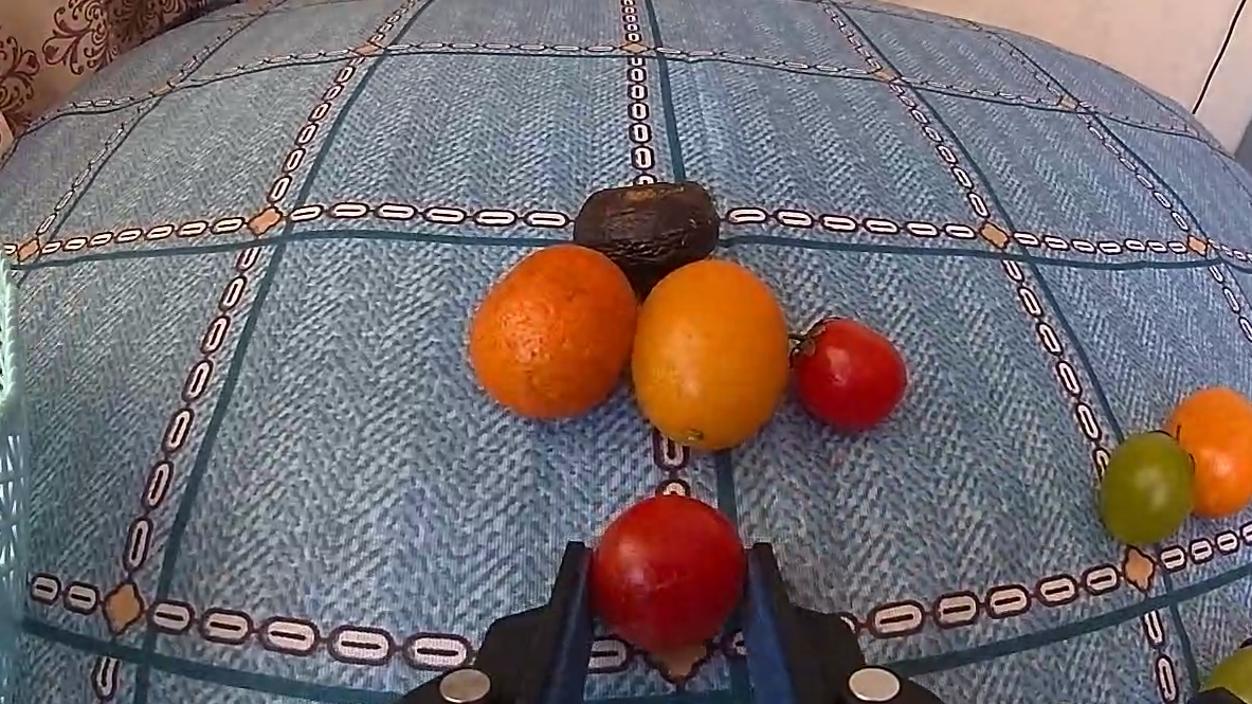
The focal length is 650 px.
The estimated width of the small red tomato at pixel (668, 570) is 3cm.
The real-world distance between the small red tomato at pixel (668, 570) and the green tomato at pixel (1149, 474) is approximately 12cm.
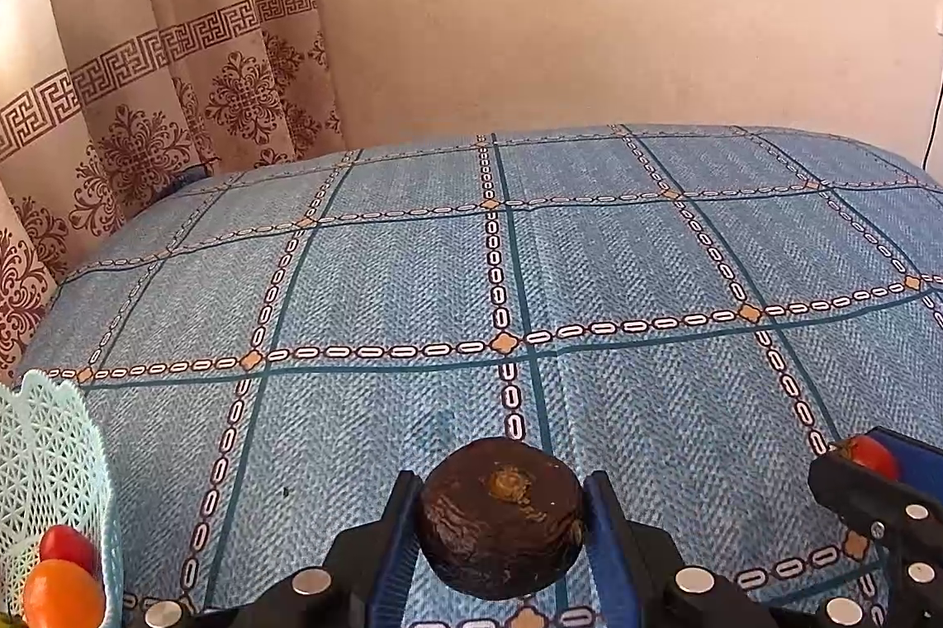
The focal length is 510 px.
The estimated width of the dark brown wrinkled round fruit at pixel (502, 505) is 3cm.
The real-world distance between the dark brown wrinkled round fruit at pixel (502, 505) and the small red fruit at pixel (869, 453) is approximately 12cm.
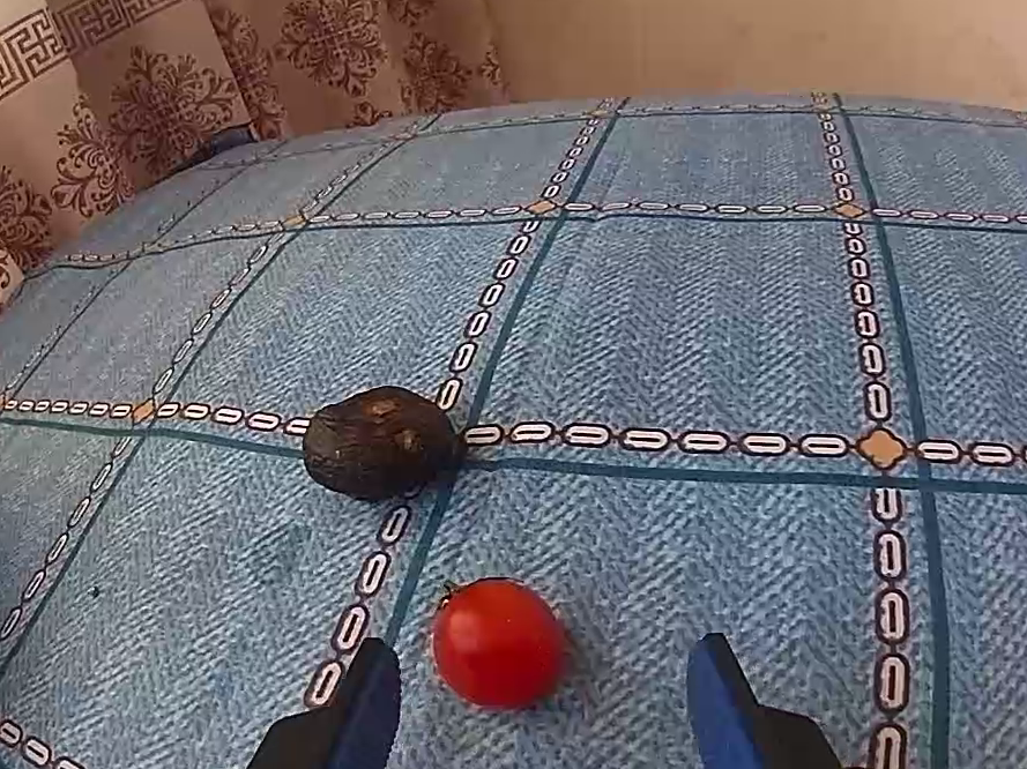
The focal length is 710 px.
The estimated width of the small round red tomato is 3cm.
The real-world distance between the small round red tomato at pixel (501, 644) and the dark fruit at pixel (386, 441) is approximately 6cm.
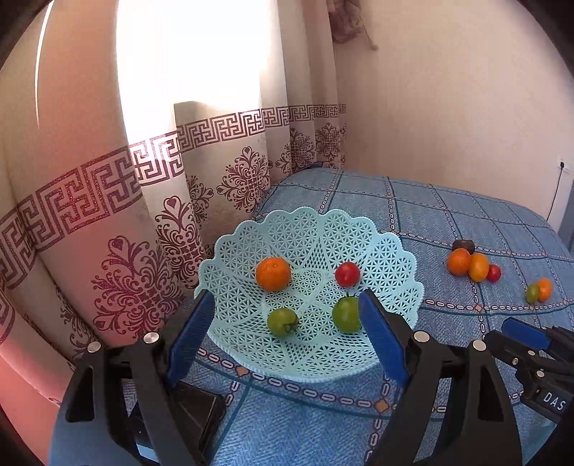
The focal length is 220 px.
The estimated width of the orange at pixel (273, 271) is 4cm.
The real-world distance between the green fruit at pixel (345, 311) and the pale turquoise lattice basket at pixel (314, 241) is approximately 12cm.
